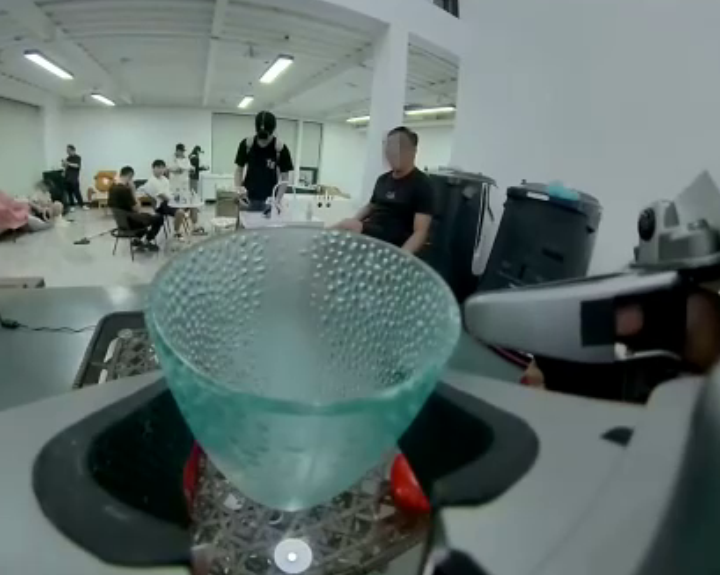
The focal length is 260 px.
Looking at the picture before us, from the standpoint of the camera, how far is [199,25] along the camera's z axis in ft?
5.529

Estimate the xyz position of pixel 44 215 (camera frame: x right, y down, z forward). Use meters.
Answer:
(-5.322, -1.030, 2.430)

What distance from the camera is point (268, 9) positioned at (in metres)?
1.642

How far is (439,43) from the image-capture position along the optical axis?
2042 mm

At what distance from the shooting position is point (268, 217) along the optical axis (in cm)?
217.6

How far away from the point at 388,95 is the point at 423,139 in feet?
12.589

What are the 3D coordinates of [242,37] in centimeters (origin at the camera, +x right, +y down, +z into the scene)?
(-124.7, -301.3, 212.6)

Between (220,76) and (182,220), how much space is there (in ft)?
9.209

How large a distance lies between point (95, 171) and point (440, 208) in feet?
20.704

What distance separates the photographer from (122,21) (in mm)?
1163

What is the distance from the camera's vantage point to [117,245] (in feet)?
8.697

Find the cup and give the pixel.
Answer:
(305,350)

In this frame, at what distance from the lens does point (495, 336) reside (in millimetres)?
131

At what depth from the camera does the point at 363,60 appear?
2.706m

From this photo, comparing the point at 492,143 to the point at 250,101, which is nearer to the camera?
the point at 492,143

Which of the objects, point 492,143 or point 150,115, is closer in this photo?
point 492,143

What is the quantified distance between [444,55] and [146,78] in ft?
15.500

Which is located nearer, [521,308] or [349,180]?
[521,308]
